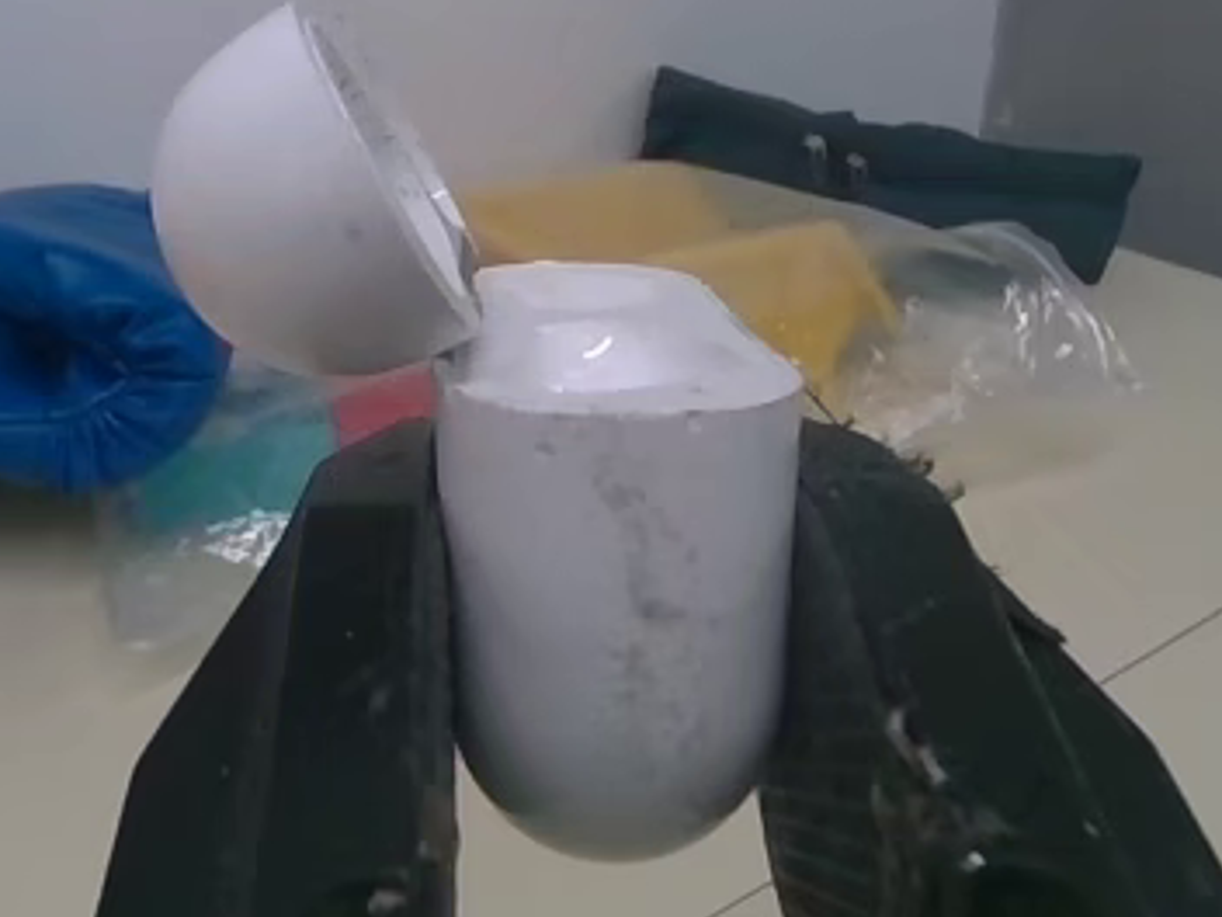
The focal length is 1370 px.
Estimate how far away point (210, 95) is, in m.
0.08
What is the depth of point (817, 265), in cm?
55.2
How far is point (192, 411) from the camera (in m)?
0.43
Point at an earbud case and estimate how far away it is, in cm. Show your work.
Position in the image: (616, 581)
Endpoints: (293, 8), (755, 772)
Size in the image = √((755 − 293)² + (772 − 8)²) = 893 px
True size ≈ 5.0 cm
Distance from the camera = focal length × true size / size in the image = 1370 × 5.0 / 893 = 7.7 cm
